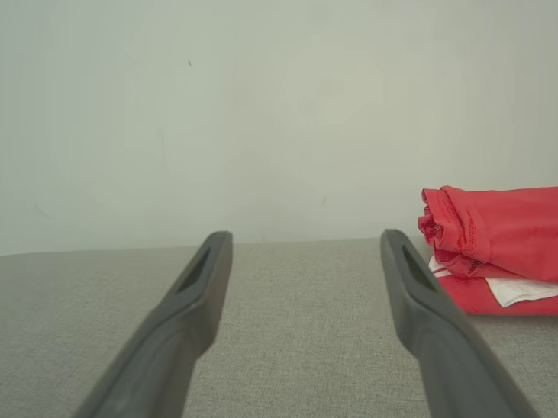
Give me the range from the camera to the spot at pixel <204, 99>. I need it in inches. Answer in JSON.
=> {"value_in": 24}
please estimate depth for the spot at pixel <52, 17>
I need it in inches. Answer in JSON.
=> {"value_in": 24}
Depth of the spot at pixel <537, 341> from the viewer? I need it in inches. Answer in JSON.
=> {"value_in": 10}
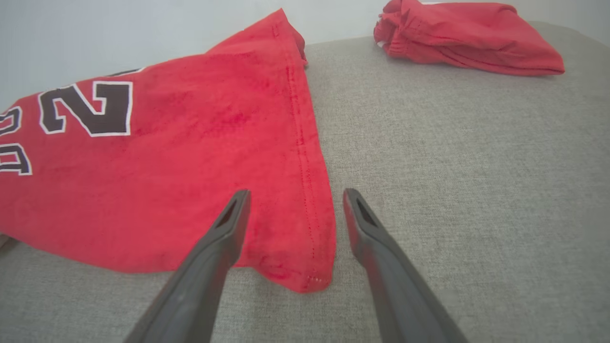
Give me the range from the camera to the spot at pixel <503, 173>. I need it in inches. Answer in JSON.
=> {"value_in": 6}
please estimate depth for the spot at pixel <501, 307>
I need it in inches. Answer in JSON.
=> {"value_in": 4}
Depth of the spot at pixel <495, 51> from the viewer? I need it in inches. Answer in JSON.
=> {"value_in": 8}
